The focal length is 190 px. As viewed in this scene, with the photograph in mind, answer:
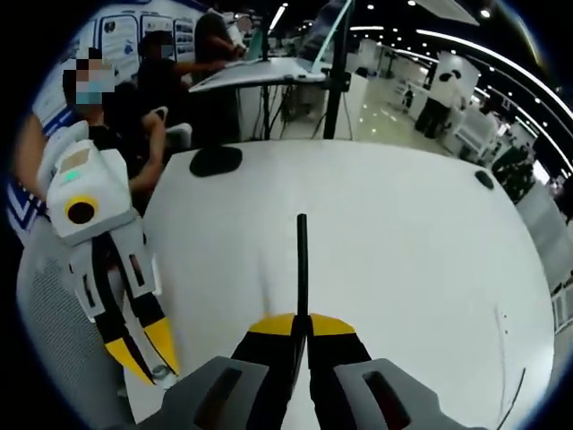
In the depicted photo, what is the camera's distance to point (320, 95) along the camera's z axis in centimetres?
157.7

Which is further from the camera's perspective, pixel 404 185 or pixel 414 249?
pixel 404 185

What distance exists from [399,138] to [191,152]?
9.144 feet

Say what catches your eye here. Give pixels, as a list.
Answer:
- gland (162, 371)

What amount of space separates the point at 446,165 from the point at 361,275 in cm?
49.1

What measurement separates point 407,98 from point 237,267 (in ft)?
14.37

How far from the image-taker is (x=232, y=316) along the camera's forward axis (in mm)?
171

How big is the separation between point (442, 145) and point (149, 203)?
3.70 meters

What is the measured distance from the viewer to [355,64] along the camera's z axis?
3.25 m

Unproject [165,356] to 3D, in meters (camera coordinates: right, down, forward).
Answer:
(-0.096, 0.099, 0.088)

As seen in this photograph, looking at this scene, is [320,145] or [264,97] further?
[264,97]

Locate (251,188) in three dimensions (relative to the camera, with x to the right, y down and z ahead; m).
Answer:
(-0.067, -0.052, 0.283)

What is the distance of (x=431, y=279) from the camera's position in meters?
0.20

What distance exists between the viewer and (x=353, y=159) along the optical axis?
35.5 cm

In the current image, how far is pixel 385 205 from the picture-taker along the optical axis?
0.924ft

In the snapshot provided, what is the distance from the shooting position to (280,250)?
0.22m

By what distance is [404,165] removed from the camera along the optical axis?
0.37 metres

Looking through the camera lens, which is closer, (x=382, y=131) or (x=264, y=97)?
(x=264, y=97)
